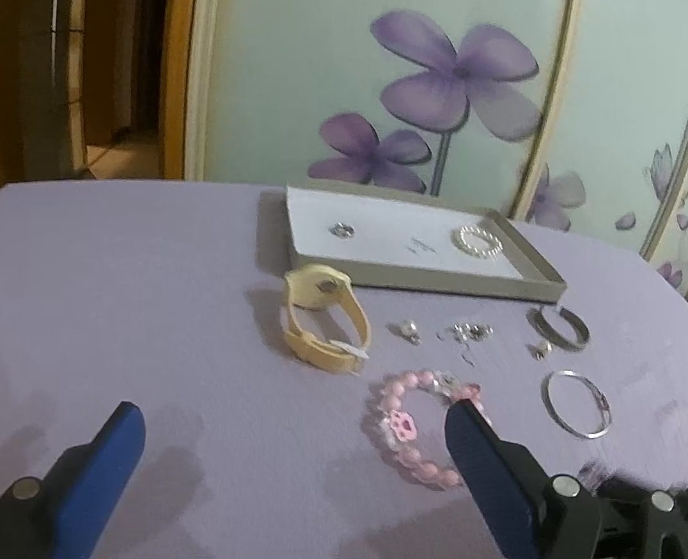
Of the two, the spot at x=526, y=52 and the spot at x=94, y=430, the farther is the spot at x=526, y=52.
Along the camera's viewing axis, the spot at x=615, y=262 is 58.4 centimetres out.
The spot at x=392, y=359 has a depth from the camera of 27.1 centimetres.
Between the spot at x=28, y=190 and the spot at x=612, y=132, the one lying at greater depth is the spot at x=612, y=132.
